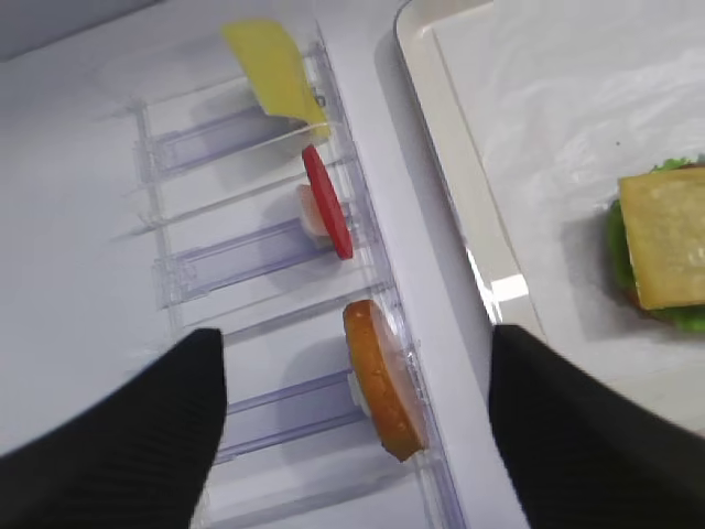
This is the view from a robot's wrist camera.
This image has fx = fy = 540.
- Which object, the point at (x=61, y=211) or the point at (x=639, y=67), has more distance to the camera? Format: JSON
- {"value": "point at (x=61, y=211)"}
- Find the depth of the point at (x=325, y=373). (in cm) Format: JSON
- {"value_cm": 39.3}
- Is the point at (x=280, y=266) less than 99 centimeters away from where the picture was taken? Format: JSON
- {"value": true}
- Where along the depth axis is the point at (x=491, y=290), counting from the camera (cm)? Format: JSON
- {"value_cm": 38.3}
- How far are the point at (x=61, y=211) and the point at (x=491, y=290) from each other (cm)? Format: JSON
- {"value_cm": 37.0}
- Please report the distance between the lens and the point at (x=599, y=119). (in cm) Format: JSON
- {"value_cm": 39.8}
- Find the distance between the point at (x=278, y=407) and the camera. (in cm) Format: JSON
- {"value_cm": 39.3}
